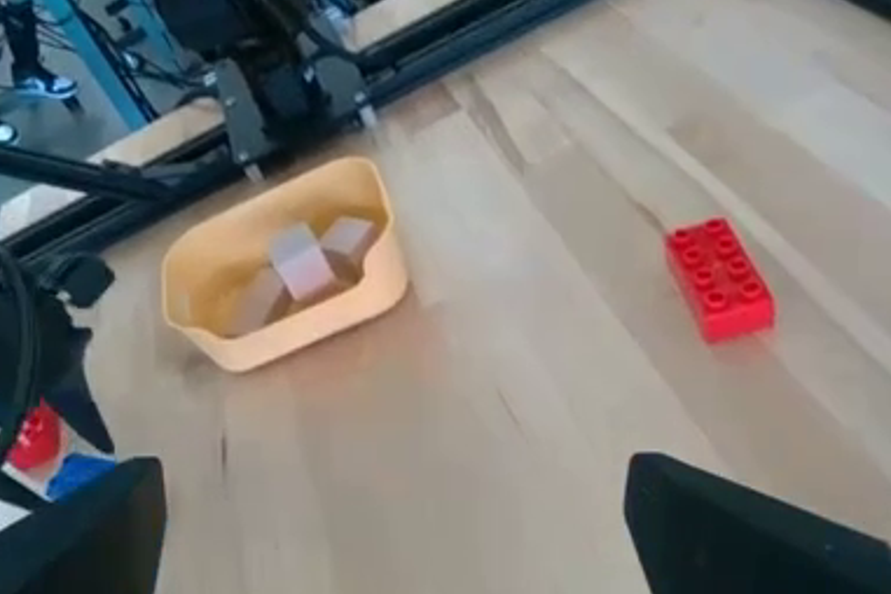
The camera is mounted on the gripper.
The estimated depth of the yellow tray from the camera is 20.6 in.
Based on the photo, the length of the yellow tray is estimated at 6.2 in.
In camera coordinates, the red block at (x=721, y=284) has a depth of 14.6 in.
